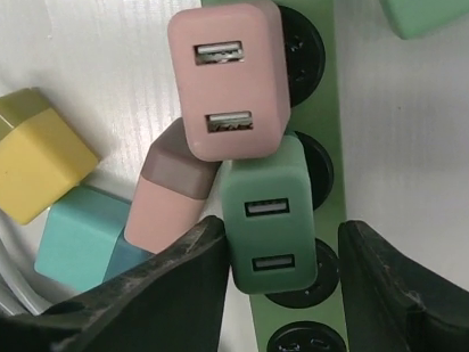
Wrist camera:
Which way, up or down in the image, would the pink plug @ (229,81) have to slide to end up at the green plug @ (266,212)? Format: JSON
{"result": "down"}
Hey, quick question: would the green plug @ (266,212) be too wide for the gripper if the fingers open to 0.47 inches? Format: JSON
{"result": true}
